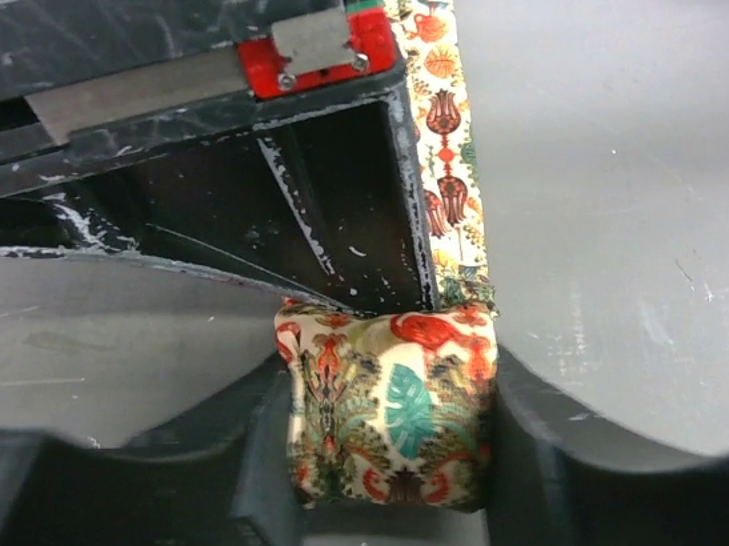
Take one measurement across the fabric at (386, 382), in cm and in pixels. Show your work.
Physical span ≈ 3.9 cm
Endpoints: (386, 316), (386, 502)
Span in pixels = 502 − 316 = 186 px
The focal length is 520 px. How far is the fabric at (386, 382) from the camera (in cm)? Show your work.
Distance = focal length × physical span / span in pixels = 520 × 3.9 / 186 = 10.9 cm
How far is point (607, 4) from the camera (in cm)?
21.9
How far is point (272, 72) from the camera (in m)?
0.069
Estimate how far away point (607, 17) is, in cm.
21.6
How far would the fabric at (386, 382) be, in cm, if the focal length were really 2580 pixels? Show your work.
Distance = focal length × physical span / span in pixels = 2580 × 3.9 / 186 = 54.1 cm
